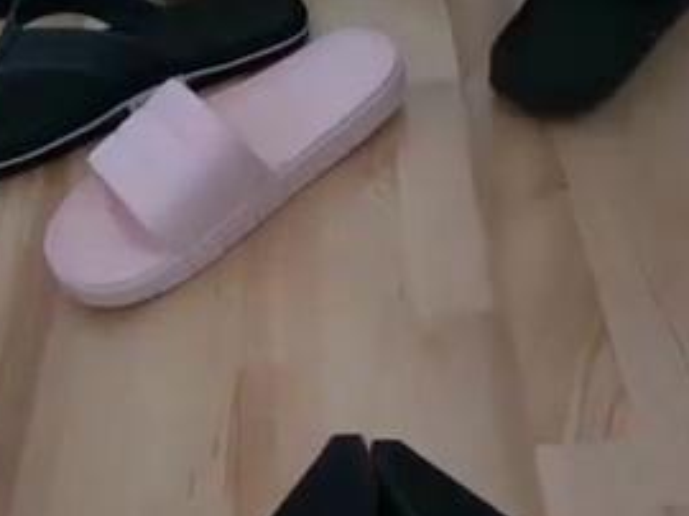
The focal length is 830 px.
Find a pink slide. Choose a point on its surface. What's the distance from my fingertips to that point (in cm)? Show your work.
Where the fingertips would meet: pixel (371, 484), depth ≈ 11.0 cm
Pink slide: pixel (205, 162), depth ≈ 44.9 cm
Ahead = object depth - fingertip depth = 44.9 - 11.0 = 33.9 cm
Right of the fingertips ≈ -5.8 cm
Down from the fingertips ≈ -11.6 cm
Distance = √(ahead² + right² + down²) = √(33.9² + (-5.8)² + (-11.6)²) = 36.3 cm
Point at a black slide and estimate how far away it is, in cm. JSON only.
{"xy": [65, 77], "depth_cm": 54.0}
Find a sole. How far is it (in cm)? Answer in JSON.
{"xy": [223, 72], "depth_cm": 57.0}
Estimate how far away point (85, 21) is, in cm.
61.9
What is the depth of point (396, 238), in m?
0.468
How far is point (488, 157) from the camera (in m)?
0.496
